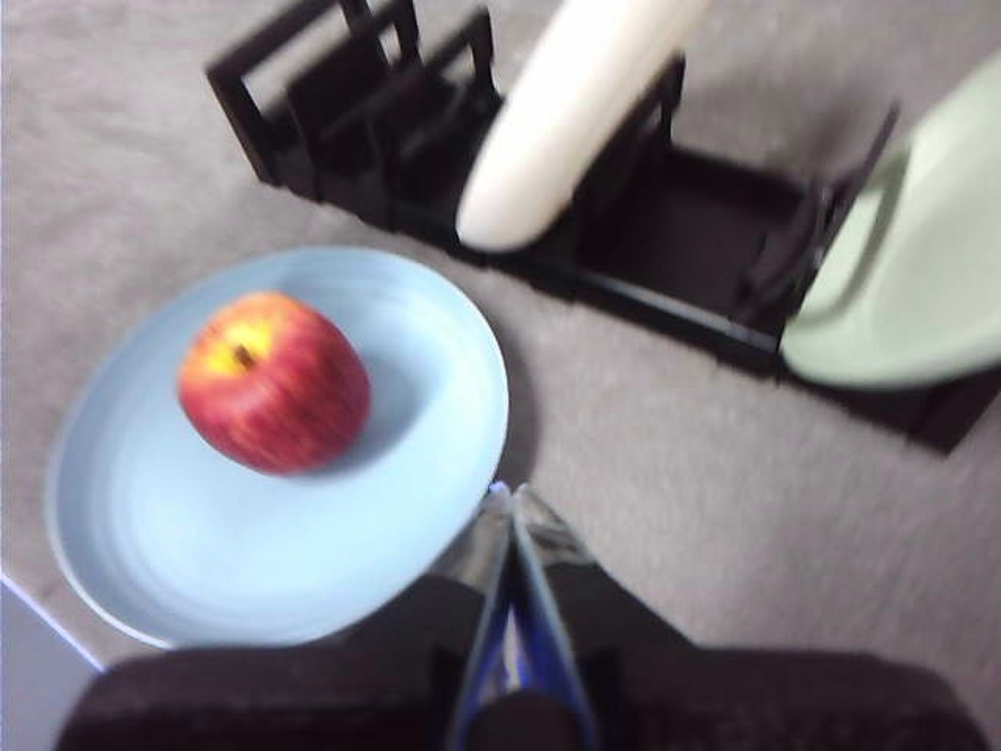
Kindly provide the distance between the apple at (272, 382) and the blue plate at (193, 548). Answer: Roughly 0.090 metres.
Quick check: width of the apple? Answer: Roughly 0.076 metres.
